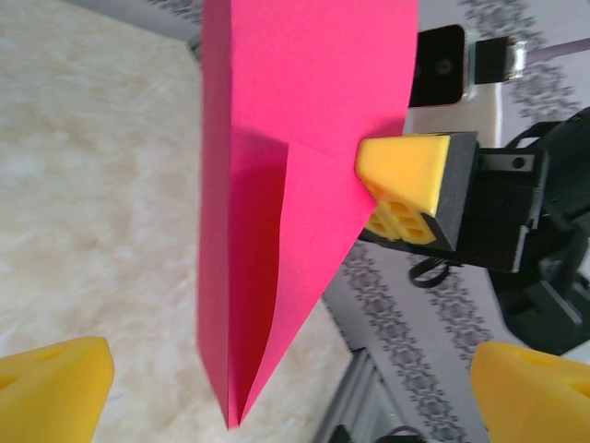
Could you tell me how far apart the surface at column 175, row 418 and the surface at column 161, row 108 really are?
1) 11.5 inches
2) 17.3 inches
2)
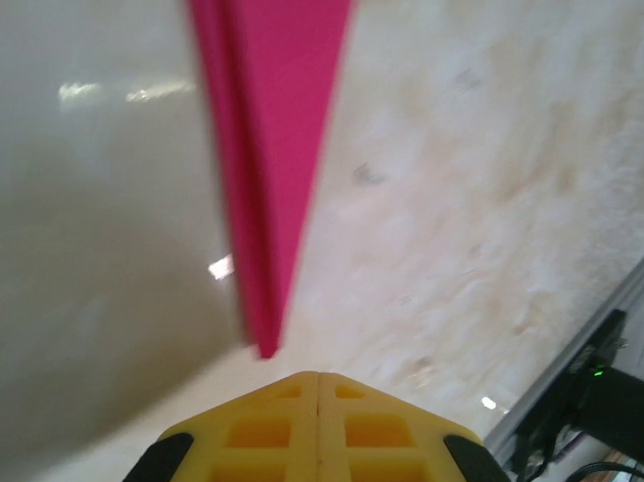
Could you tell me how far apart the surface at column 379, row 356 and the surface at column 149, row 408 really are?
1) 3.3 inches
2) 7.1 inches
1)
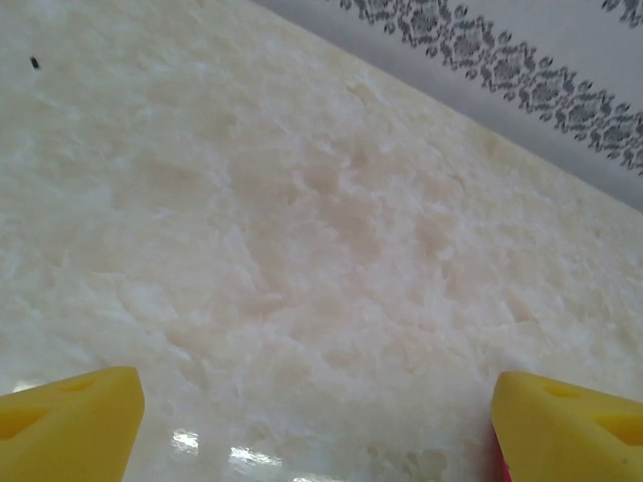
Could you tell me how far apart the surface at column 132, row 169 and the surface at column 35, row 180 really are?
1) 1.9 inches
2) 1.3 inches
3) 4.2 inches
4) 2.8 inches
4)
